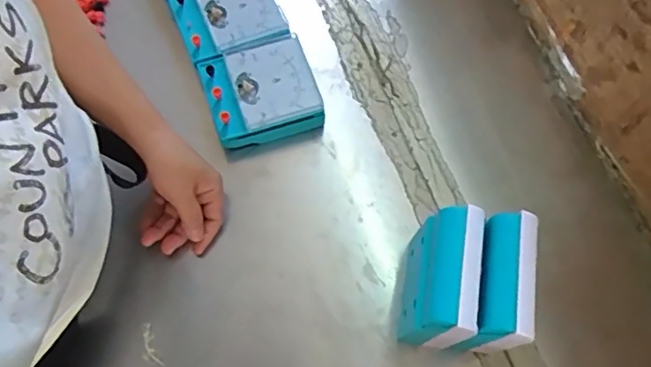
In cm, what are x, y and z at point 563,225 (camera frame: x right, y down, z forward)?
(25.1, 4.4, 58.7)

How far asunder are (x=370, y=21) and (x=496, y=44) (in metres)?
0.158

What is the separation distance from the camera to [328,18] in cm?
67.0

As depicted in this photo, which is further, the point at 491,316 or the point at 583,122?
the point at 583,122

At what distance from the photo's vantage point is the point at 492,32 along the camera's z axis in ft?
2.271

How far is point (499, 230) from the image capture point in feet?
1.511

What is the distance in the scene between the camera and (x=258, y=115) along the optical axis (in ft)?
1.870

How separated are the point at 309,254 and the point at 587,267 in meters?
0.288

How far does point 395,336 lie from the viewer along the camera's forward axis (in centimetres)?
53.3

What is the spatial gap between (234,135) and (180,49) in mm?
149

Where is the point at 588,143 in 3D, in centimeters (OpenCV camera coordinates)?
(29.2, -4.5, 61.8)

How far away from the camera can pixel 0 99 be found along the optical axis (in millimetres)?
290

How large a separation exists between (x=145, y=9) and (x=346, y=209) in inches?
13.57

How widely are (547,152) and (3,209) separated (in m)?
0.530

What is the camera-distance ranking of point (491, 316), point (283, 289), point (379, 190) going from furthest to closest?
point (379, 190) → point (283, 289) → point (491, 316)

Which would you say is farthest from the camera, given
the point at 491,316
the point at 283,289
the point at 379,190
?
the point at 379,190

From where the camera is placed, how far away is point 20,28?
1.009 ft

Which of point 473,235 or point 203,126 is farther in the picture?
point 203,126

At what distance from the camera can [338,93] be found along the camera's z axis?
0.635 metres

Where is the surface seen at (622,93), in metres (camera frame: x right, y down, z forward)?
(0.294, -0.090, 0.552)

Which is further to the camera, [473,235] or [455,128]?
[455,128]

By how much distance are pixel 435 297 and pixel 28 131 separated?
12.13 inches

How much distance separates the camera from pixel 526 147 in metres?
0.614
